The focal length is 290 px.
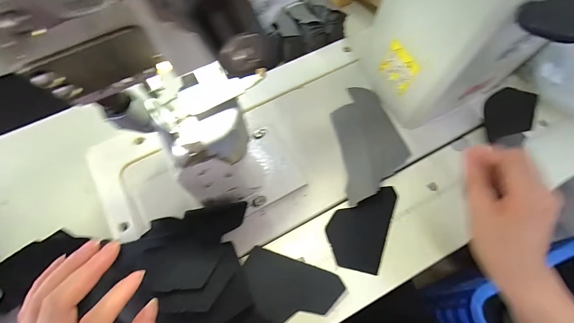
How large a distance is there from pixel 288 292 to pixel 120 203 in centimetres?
24.2

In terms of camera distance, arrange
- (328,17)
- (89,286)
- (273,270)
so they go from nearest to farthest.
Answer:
(89,286)
(273,270)
(328,17)

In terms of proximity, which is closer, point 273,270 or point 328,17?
point 273,270

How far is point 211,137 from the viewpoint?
0.22 meters

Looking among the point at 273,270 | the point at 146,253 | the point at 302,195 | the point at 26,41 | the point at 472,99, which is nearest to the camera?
the point at 26,41

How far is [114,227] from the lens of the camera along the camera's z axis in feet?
1.19

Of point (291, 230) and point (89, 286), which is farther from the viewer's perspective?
point (291, 230)

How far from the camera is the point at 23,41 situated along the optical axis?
0.09 m

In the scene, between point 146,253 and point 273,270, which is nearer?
point 146,253

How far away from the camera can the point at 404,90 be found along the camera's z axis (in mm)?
375

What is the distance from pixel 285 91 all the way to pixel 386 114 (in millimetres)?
151

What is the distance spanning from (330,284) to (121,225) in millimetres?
265

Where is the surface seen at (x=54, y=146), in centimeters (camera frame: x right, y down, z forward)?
(-34.5, -2.3, 43.3)

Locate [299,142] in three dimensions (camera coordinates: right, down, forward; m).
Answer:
(0.018, -0.027, 0.406)

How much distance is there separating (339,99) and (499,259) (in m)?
0.27

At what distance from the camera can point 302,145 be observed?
405 mm

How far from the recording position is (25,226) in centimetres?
41.0

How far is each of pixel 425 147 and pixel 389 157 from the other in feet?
0.18

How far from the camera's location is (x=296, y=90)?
43.3 centimetres

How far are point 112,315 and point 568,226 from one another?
3.578 ft

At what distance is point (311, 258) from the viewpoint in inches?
13.76

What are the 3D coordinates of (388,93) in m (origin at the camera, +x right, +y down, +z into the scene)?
(0.142, -0.096, 0.409)

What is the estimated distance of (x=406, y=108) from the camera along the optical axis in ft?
1.27
